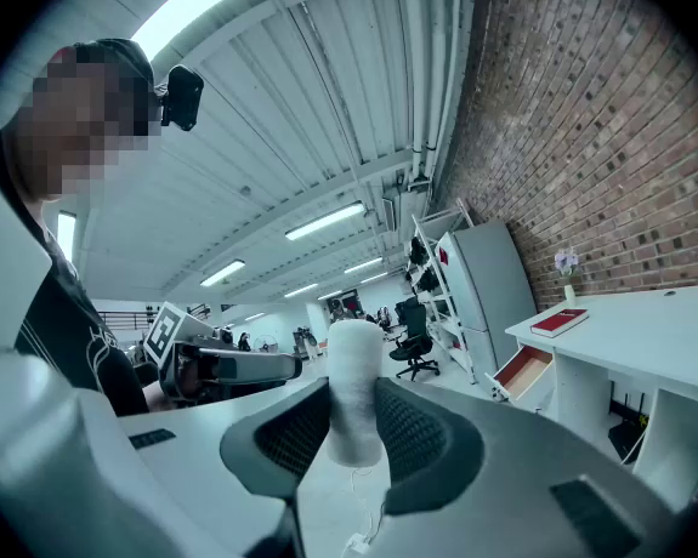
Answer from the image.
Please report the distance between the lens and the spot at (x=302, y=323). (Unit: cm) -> about 454.5 cm
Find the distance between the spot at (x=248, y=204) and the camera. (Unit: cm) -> about 237.0 cm
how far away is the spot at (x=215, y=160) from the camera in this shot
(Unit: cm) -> about 153.5 cm
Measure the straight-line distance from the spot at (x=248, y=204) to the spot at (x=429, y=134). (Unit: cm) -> about 247.6 cm
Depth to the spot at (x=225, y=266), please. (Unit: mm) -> about 3071 mm
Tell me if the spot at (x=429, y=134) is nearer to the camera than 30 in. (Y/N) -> N
